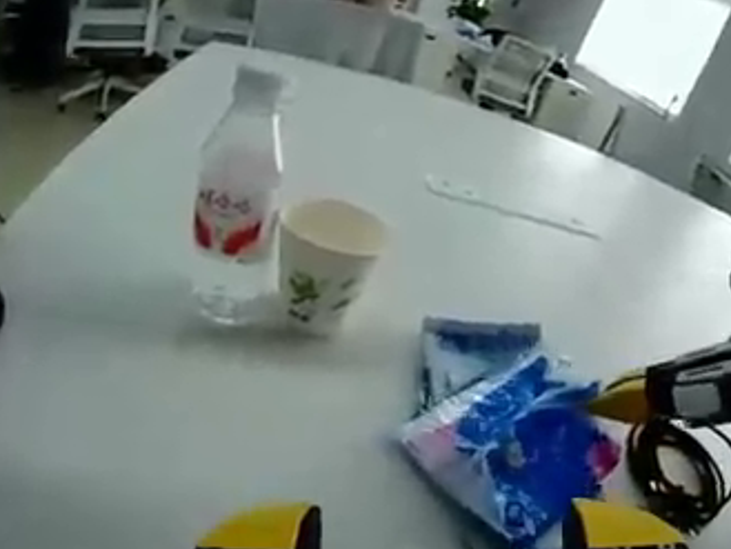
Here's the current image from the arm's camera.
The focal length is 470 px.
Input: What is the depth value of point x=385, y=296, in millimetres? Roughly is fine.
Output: 399 mm
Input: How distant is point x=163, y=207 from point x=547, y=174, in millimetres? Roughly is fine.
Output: 703 mm
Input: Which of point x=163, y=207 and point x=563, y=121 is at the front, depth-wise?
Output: point x=163, y=207
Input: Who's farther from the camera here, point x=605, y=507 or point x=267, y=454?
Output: point x=267, y=454
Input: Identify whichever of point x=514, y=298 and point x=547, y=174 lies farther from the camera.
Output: point x=547, y=174
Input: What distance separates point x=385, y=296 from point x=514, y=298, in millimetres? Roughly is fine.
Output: 142 mm
